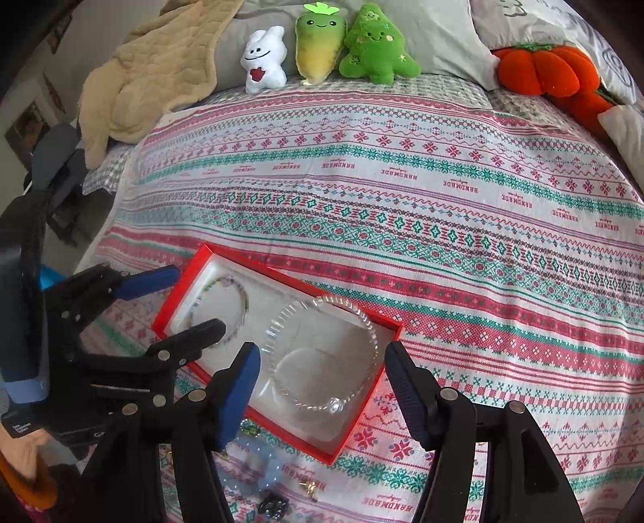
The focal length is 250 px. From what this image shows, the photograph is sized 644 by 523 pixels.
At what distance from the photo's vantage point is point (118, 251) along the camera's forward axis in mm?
298

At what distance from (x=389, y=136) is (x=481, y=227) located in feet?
0.51

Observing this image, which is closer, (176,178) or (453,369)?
(453,369)

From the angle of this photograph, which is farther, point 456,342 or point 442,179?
point 442,179

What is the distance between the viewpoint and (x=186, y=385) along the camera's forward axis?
20.0 cm

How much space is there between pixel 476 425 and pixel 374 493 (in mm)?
128

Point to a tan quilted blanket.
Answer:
[161, 68]

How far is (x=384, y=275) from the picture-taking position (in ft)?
0.66

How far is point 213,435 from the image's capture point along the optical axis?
61 millimetres

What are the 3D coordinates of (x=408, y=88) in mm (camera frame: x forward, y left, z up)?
(335, -159, 361)

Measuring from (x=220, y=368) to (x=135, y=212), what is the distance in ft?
1.26

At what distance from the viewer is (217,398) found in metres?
0.07

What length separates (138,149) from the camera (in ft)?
1.59

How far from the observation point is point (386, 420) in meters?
0.16

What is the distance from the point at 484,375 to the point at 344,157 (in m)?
0.26

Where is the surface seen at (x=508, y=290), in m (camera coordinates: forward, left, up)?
(0.172, -0.161, -0.006)

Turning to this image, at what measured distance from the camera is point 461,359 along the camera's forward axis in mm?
161

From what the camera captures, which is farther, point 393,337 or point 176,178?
point 176,178

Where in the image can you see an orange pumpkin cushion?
[539, 71]
